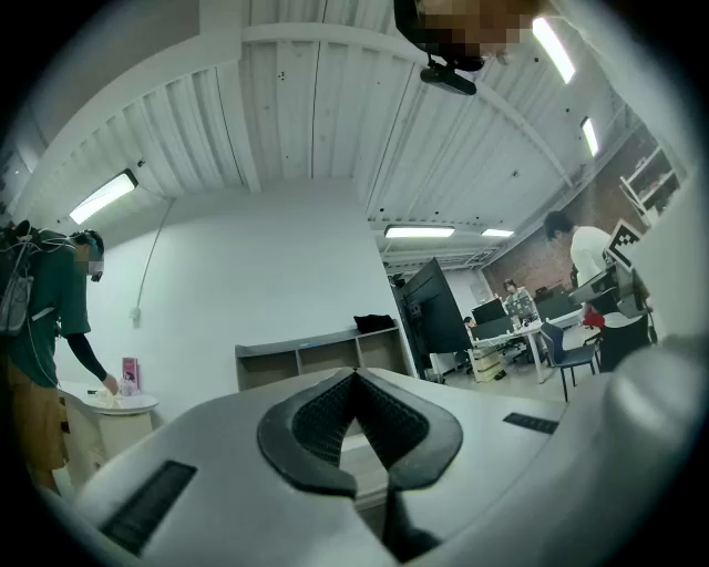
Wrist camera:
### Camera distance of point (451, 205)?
7.9 feet

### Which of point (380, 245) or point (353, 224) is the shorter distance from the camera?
Point (353, 224)

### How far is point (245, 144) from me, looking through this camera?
3.1 feet

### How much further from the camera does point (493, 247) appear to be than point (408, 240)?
3.5 feet

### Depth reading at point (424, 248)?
11.4 feet

